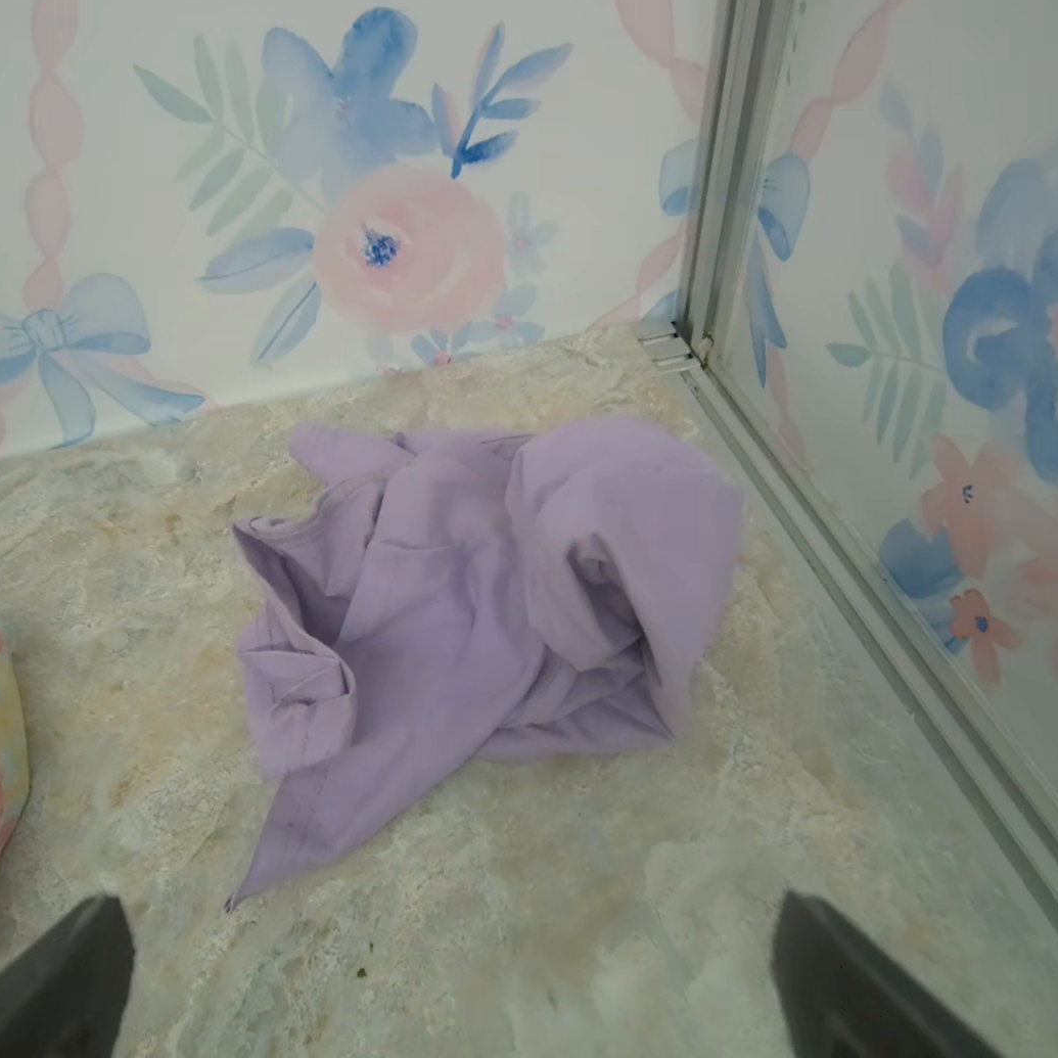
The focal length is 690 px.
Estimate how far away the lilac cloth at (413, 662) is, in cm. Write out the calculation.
Physical size ~ 21.2 cm
Edge pixels: (244, 667), (701, 654)
Size in the image = sqrt((701 - 244)**2 + (667 - 654)**2) = 457 px
Distance = focal length * physical size / size in the image = 690 * 21.2 / 457 = 32.0 cm
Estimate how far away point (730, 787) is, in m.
0.32
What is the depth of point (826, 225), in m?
0.43
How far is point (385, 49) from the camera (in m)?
0.43
